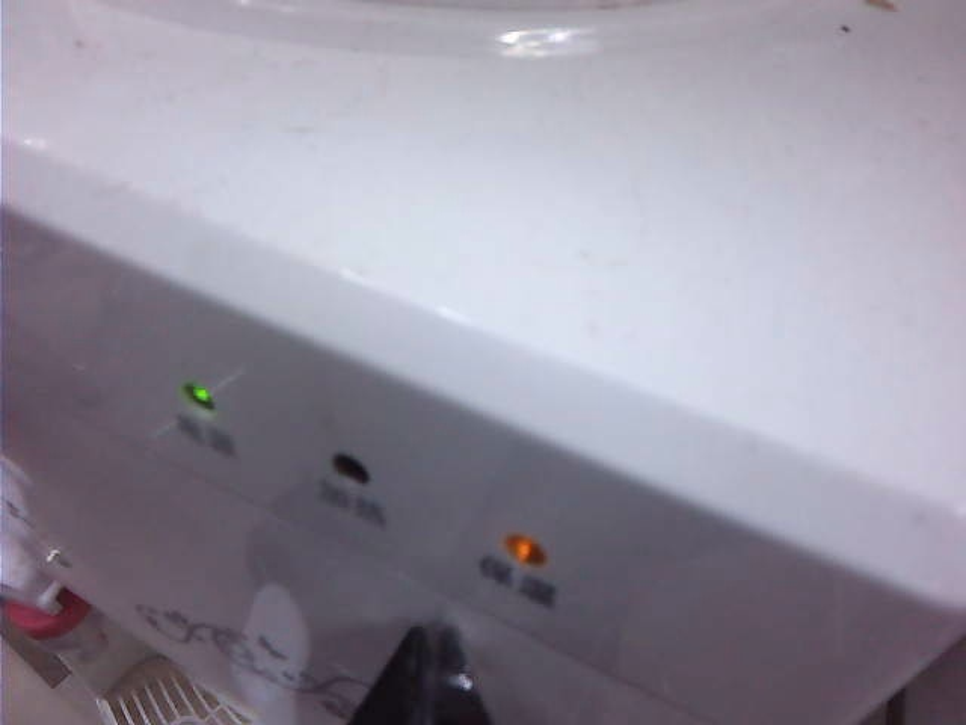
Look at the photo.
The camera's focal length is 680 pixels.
pre-approach end effector alignment for the green light	Left: 0.030 meters; up: 0.030 meters.
